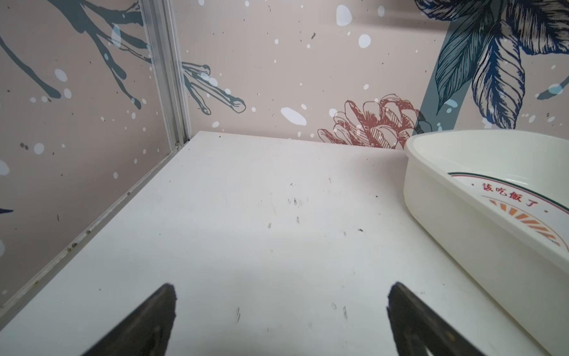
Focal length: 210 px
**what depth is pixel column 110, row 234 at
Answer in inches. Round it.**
Maybe 10 inches.

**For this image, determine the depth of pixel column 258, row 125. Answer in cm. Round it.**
Maybe 51 centimeters.

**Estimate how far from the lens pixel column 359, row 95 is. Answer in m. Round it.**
Approximately 0.47 meters.

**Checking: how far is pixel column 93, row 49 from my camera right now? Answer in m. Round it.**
I'd estimate 0.29 meters.

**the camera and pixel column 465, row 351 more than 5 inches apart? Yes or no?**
No

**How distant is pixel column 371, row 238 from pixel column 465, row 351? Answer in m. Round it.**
That's roughly 0.22 meters.

